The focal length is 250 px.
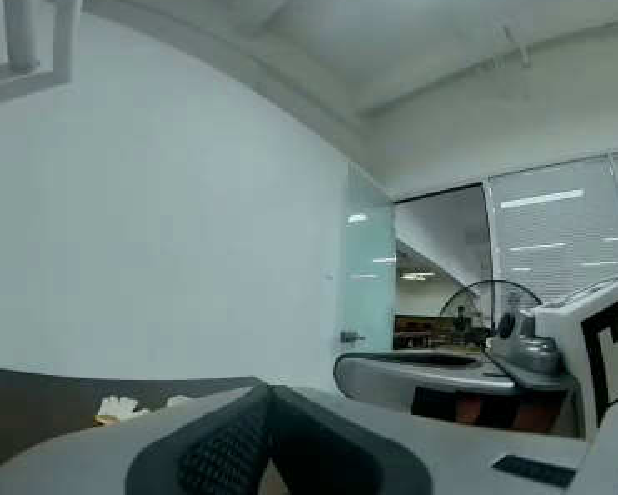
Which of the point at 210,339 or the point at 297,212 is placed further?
the point at 297,212

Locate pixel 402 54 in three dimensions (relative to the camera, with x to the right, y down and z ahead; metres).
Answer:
(1.154, -2.274, 2.580)

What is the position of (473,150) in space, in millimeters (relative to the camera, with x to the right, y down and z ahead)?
(1807, -1058, 2499)

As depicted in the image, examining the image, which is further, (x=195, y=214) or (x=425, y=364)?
(x=195, y=214)

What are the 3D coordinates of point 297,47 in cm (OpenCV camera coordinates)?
(-6.4, -226.1, 247.2)

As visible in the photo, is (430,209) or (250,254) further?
(430,209)

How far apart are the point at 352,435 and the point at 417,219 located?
3.594 meters

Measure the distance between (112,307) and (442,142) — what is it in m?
3.395

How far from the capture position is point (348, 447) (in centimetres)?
6.2

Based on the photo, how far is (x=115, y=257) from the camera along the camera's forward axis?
0.942 meters

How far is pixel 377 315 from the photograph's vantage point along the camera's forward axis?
2.449 m

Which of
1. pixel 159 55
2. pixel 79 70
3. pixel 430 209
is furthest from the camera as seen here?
pixel 430 209

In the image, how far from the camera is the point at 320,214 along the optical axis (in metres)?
2.072

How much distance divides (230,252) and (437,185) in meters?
2.381

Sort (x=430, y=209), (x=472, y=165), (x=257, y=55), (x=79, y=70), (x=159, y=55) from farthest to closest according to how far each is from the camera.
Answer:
1. (x=430, y=209)
2. (x=472, y=165)
3. (x=257, y=55)
4. (x=159, y=55)
5. (x=79, y=70)

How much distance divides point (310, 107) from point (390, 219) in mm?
1510

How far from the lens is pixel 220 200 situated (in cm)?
140.6

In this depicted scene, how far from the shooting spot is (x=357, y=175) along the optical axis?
2.574m

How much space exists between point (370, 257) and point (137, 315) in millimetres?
2085

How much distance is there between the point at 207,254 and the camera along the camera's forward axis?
129.4cm

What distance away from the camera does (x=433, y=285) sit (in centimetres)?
403.9

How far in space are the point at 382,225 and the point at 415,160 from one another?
940 mm

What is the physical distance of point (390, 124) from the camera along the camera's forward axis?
320.4 centimetres
